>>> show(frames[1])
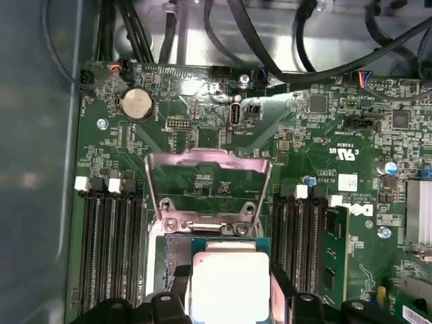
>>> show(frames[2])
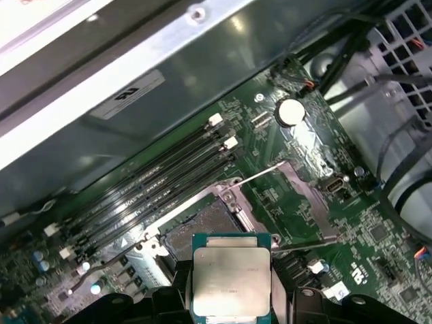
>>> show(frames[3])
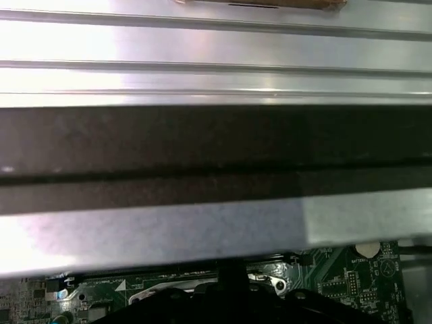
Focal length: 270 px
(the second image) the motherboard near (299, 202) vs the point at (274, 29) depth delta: 8.4cm
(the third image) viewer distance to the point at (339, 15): 24.2cm
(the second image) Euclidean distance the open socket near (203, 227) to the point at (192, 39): 16.9cm
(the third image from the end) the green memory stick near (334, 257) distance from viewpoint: 15.8cm
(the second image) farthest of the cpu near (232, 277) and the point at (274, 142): The point at (274, 142)
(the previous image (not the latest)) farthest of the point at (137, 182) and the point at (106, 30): The point at (137, 182)
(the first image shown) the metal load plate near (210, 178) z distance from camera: 18.1cm
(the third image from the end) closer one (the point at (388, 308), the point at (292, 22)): The point at (388, 308)
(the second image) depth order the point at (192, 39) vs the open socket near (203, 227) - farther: The open socket near (203, 227)
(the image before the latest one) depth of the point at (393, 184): 18.5cm
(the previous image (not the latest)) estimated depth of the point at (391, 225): 22.0cm
